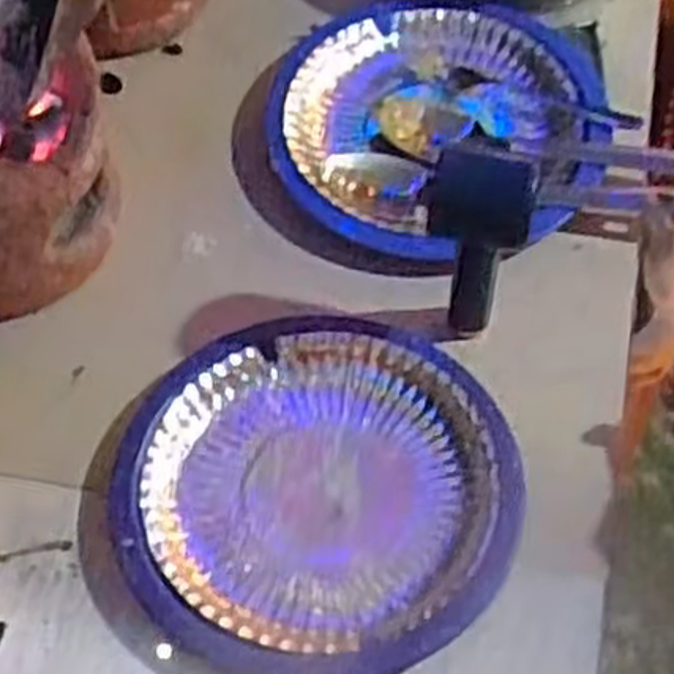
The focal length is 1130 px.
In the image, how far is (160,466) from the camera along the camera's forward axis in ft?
2.322

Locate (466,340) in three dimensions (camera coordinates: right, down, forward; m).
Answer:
(0.088, 0.003, 0.776)

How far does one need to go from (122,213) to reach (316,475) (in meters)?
0.248

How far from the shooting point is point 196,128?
0.885 metres

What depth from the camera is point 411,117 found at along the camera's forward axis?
0.881 meters

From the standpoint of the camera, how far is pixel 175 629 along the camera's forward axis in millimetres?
650

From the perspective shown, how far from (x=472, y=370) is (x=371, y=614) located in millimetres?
184

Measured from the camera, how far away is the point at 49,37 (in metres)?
0.613

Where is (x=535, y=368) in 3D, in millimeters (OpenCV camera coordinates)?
(133, 21, 760)

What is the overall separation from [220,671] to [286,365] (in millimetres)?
209

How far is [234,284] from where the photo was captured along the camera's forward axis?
2.668ft

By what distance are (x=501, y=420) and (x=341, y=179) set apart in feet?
0.725

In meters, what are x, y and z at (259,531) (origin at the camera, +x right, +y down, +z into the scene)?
(-0.048, 0.121, 0.698)

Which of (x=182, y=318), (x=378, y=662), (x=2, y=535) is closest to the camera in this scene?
(x=378, y=662)

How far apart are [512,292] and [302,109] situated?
0.224 metres

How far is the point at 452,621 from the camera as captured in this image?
64.9 cm

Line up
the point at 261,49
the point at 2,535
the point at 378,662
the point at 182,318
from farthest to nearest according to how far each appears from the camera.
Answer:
the point at 261,49 → the point at 182,318 → the point at 2,535 → the point at 378,662

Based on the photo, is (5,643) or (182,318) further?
(182,318)

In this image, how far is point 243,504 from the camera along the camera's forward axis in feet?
2.328

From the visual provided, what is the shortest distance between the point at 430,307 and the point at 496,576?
212 mm

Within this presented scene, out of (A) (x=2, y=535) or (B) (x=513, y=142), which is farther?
(B) (x=513, y=142)

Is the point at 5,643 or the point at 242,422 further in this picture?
the point at 242,422

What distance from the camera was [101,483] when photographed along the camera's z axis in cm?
72.0
